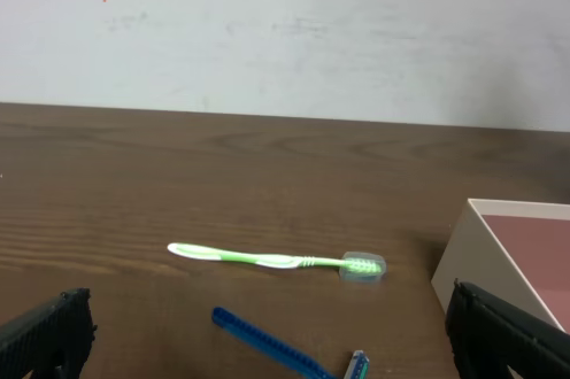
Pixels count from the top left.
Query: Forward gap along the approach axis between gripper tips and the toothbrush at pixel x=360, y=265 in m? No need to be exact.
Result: 0.18
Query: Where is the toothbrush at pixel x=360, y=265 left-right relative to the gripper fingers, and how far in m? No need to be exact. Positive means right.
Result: 0.08
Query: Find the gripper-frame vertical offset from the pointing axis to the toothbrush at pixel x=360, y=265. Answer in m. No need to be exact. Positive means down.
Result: 0.14
